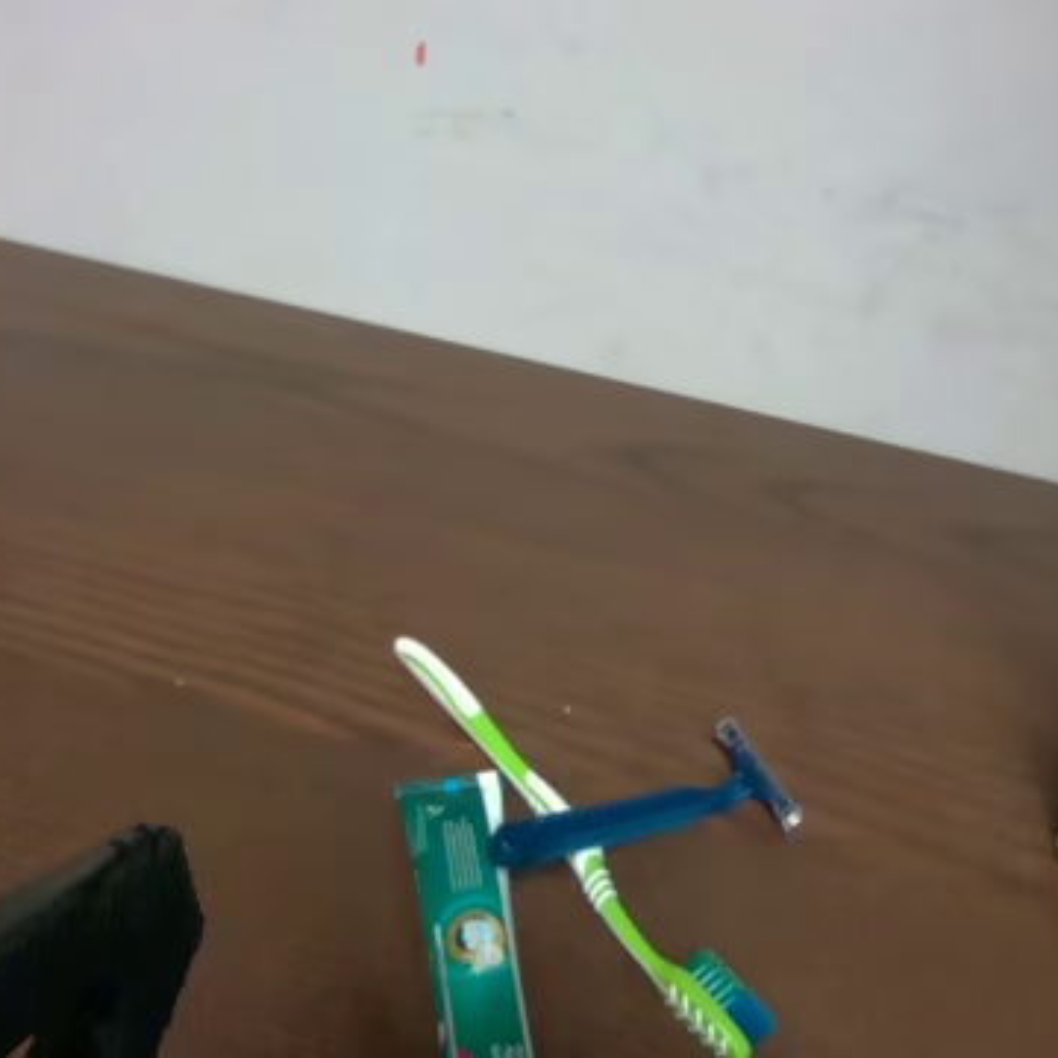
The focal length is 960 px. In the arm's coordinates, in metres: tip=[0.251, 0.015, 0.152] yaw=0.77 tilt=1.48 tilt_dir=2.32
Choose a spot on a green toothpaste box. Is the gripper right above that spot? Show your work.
Green toothpaste box: pixel (451, 806)
Spot straight below the gripper: below the picture
Offset right in the picture ≈ -0.021 m
Offset up in the picture ≈ 0.143 m
Picture right, in the arm's axes = (cos(yaw), sin(yaw)) = (cos(0.77), sin(0.77)) = (0.718, 0.696)
Picture up, in the arm's axes = (-sin(yaw), cos(yaw)) = (-0.696, 0.718)
Move = offset right × picture right + offset up × picture up = -0.021 × (0.718, 0.696) + 0.143 × (-0.696, 0.718) = (-0.115, 0.088) m
New position = tip + move = (0.251, 0.015) + (-0.115, 0.088) = (0.136, 0.103) m
Length of the move = √((-0.115)² + 0.088²) = 0.145 m
Lined up (within 0.02 m)? 0.145 ≥ 0.02, so no
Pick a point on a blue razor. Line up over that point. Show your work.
Blue razor: pixel (542, 839)
Spot straight below the gripper: below the picture
Offset right in the picture ≈ 0.008 m
Offset up in the picture ≈ 0.132 m
Picture right, in the arm's axes = (cos(yaw), sin(yaw)) = (cos(0.77), sin(0.77)) = (0.718, 0.696)
Picture up, in the arm's axes = (-sin(yaw), cos(yaw)) = (-0.696, 0.718)
Move = offset right × picture right + offset up × picture up = 0.008 × (0.718, 0.696) + 0.132 × (-0.696, 0.718) = (-0.086, 0.100) m
New position = tip + move = (0.251, 0.015) + (-0.086, 0.100) = (0.165, 0.115) m
Length of the move = √((-0.086)² + 0.100²) = 0.132 m
Lined up before the move (within 0.02 m)? 0.132 ≥ 0.02, so no
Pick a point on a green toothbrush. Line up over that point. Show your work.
Green toothbrush: pixel (697, 985)
Spot straight below the gripper: below the picture
Offset right in the picture ≈ 0.054 m
Offset up in the picture ≈ 0.093 m
Picture right, in the arm's axes = (cos(yaw), sin(yaw)) = (cos(0.77), sin(0.77)) = (0.718, 0.696)
Picture up, in the arm's axes = (-sin(yaw), cos(yaw)) = (-0.696, 0.718)
Move = offset right × picture right + offset up × picture up = 0.054 × (0.718, 0.696) + 0.093 × (-0.696, 0.718) = (-0.026, 0.104) m
New position = tip + move = (0.251, 0.015) + (-0.026, 0.104) = (0.225, 0.119) m
Length of the move = √((-0.026)² + 0.104²) = 0.107 m
Lined up before the move (within 0.02 m)? 0.107 ≥ 0.02, so no
